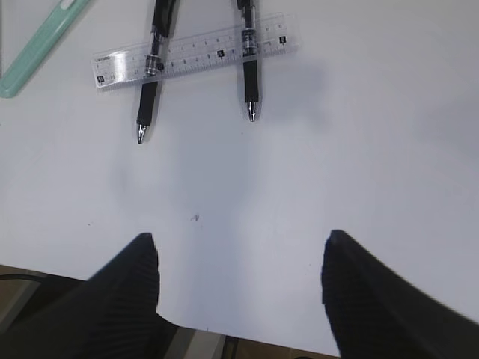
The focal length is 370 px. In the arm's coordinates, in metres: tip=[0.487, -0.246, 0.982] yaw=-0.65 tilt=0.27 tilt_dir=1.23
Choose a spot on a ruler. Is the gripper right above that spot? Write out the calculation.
Ruler: pixel (194, 51)
Where the gripper would land: (252, 158)
Gap right in the picture ≈ -0.047 m
Gap up in the picture ≈ 0.086 m
Picture right, in the arm's axes = (cos(yaw), sin(yaw)) = (cos(-0.65), sin(-0.65)) = (0.796, -0.605)
Picture up, in the arm's axes = (-sin(yaw), cos(yaw)) = (0.605, 0.796)
Move = gap right × picture right + gap up × picture up = -0.047 × (0.796, -0.605) + 0.086 × (0.605, 0.796) = (0.015, 0.097) m
Goal = tip + move = (0.487, -0.246) + (0.015, 0.097) = (0.502, -0.149) m
Distance to move = √(0.015² + 0.097²) = 0.098 m
Lined up (within 0.02 m)? 0.098 ≥ 0.02, so no
